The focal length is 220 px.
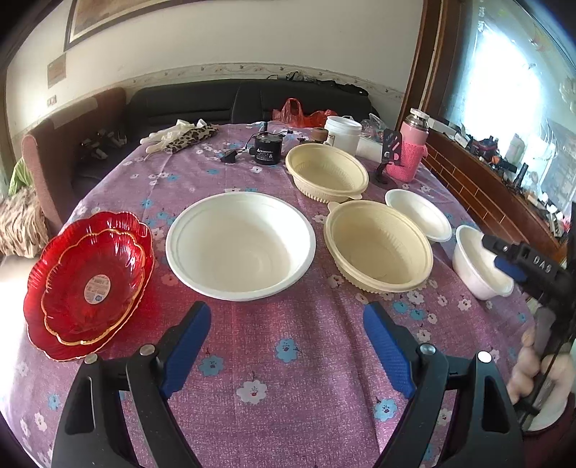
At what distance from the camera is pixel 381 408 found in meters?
0.151

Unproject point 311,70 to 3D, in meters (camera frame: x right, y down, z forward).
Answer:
(0.182, -1.303, 1.300)

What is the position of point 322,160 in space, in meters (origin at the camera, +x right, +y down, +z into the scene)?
(0.068, -0.163, 0.412)

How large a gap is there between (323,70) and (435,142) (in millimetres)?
978

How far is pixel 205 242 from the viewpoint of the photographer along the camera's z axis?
25.0 cm

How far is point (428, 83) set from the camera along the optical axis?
1.027m

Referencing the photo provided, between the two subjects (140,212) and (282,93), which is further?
(282,93)

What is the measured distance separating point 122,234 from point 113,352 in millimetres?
145

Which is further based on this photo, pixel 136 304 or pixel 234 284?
pixel 234 284

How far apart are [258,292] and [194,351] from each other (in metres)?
0.092

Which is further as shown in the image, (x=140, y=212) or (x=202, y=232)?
(x=140, y=212)

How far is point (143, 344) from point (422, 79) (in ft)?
6.516

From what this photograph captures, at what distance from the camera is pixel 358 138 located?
1.444 ft

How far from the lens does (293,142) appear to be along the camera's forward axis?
452 millimetres

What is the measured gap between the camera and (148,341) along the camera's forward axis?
0.559ft

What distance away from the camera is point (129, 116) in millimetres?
1092

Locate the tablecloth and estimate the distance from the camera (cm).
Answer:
[288, 377], 17.2 cm

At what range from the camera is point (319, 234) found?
0.312 metres
